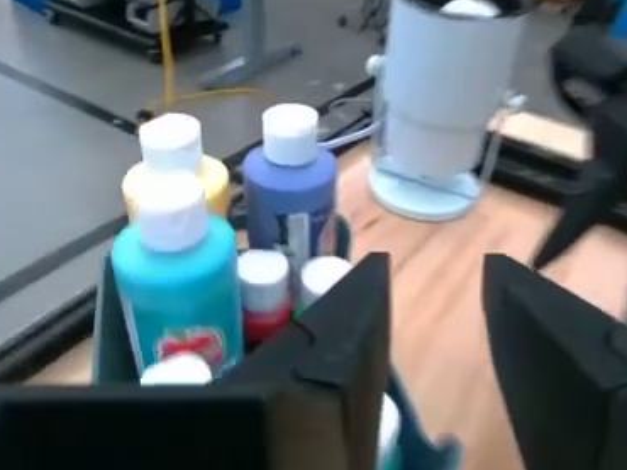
Question: Would a block dropped immediately to the image-left of the teal bottle located at <175, 248> crowd the space between the teal bottle located at <175, 248> and the white cap located at <288, 119>?
Answer: no

Question: Which vertical line of a 3x3 composition grid lies closer to the teal bottle located at <175, 248>: right or left?
Answer: left

Question: With respect to the white cap located at <288, 119>, does a rightward slide of the gripper in the camera image move it away from it or toward it?
Answer: away from it

